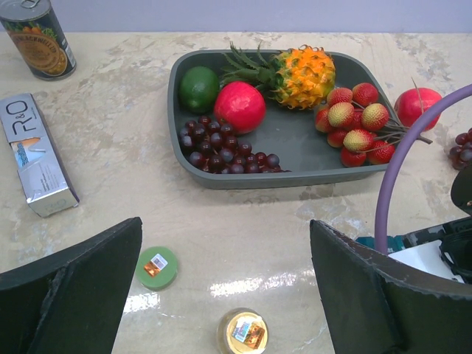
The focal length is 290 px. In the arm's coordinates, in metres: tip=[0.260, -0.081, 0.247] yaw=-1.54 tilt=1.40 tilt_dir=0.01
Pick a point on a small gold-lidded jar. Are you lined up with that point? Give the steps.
Small gold-lidded jar: pixel (245, 332)
Going straight down, the gripper lands at: (212, 301)
Gap right in the image ~ 0.027 m
Gap up in the image ~ -0.040 m
Image right, in the arm's axes = (cos(yaw), sin(yaw)) = (cos(-1.54), sin(-1.54)) = (0.031, -1.000)
Image up, in the arm's axes = (-sin(yaw), cos(yaw)) = (1.000, 0.031)
Move = gap right * image right + gap up * image up = 0.027 * (0.031, -1.000) + (-0.040) * (1.000, 0.031) = (-0.039, -0.028) m
Goal = tip + move = (0.260, -0.081) + (-0.039, -0.028) = (0.221, -0.109) m
Length of the move = sqrt((-0.039)**2 + (-0.028)**2) = 0.048 m
Lined up (within 0.02 m)? 0.048 >= 0.02, so no
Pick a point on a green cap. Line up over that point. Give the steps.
Green cap: pixel (156, 267)
Going straight down, the gripper lands at: (212, 301)
Gap right in the image ~ -0.070 m
Gap up in the image ~ 0.034 m
Image right, in the arm's axes = (cos(yaw), sin(yaw)) = (cos(-1.54), sin(-1.54)) = (0.031, -1.000)
Image up, in the arm's axes = (-sin(yaw), cos(yaw)) = (1.000, 0.031)
Move = gap right * image right + gap up * image up = -0.070 * (0.031, -1.000) + 0.034 * (1.000, 0.031) = (0.032, 0.071) m
Goal = tip + move = (0.260, -0.081) + (0.032, 0.071) = (0.292, -0.010) m
Length of the move = sqrt(0.032**2 + 0.071**2) = 0.078 m
Lined up before moving (within 0.02 m)? 0.078 >= 0.02, so no
